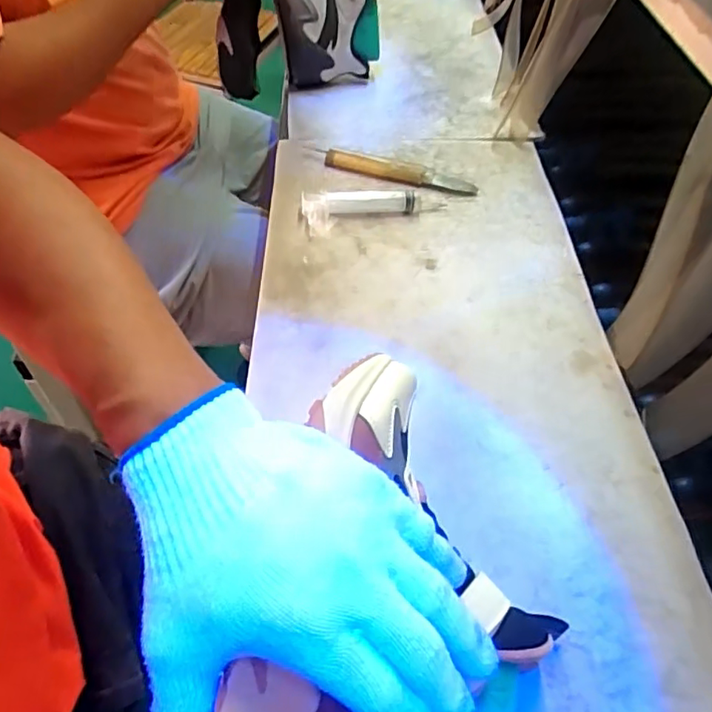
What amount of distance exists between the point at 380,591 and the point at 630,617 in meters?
0.199

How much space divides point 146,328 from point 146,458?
7.4 centimetres

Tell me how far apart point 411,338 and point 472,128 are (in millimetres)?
351

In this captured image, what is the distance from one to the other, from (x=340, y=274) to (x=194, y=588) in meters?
0.350

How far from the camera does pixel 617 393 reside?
0.454 m

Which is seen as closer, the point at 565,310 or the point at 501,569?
the point at 501,569

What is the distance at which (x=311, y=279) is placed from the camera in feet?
1.708

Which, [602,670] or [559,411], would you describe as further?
[559,411]

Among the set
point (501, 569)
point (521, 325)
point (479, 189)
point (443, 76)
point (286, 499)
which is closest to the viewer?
point (286, 499)

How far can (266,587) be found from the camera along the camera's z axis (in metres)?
0.227

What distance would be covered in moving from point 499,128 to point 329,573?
60.5 centimetres

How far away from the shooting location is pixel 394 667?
0.239 m

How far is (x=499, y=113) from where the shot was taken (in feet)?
2.330

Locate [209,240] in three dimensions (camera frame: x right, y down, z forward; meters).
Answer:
(-0.207, -0.163, 0.793)

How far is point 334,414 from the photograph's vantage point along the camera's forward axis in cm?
31.5

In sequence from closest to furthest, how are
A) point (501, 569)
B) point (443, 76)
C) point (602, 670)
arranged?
point (602, 670)
point (501, 569)
point (443, 76)

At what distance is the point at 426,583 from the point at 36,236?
10.09 inches

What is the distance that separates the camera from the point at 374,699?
0.764 ft

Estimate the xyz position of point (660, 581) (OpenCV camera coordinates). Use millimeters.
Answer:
(189, 140, 362)

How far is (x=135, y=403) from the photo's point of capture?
26.0 cm

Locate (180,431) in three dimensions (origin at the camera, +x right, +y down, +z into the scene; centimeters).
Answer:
(-7.9, 3.4, 25.4)

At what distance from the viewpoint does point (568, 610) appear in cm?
35.1

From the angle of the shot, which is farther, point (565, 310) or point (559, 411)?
point (565, 310)
